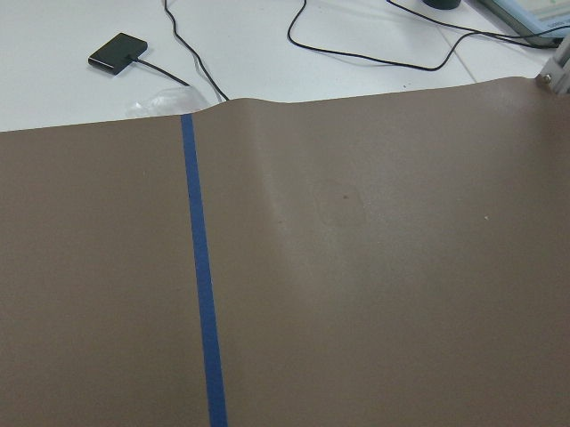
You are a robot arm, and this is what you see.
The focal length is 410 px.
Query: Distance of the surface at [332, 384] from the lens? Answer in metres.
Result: approx. 0.260m
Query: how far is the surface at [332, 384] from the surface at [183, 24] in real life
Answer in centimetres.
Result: approx. 58.3cm
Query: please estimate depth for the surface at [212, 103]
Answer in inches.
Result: approx. 21.6in
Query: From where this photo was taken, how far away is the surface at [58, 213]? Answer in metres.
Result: approx. 0.316m
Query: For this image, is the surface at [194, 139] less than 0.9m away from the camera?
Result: yes
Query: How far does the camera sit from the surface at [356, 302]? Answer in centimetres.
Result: approx. 29.1cm
